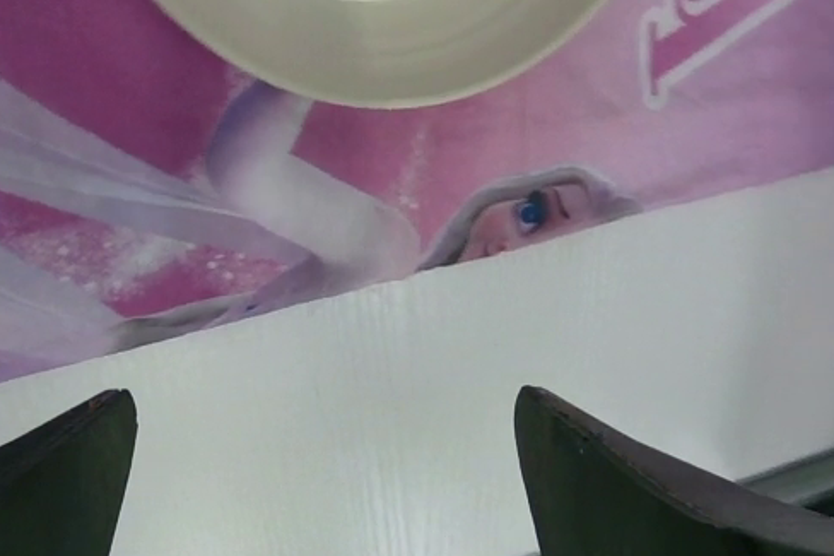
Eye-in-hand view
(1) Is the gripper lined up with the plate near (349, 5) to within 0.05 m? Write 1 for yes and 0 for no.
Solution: 1
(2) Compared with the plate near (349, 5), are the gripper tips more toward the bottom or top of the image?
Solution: bottom
